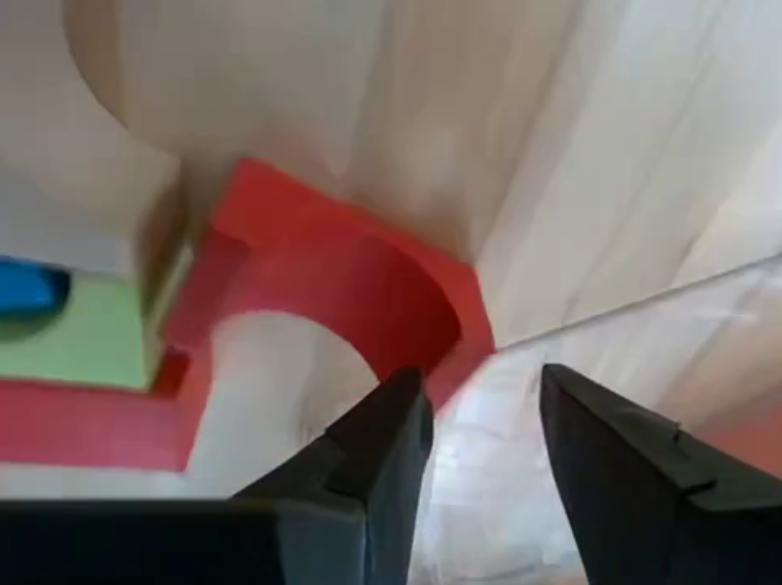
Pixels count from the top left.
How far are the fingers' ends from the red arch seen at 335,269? 1.8 inches
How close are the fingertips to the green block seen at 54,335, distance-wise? 3.4 inches
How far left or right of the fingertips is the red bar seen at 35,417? left: 3.9 inches
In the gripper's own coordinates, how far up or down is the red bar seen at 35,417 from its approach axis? down: 0.3 inches
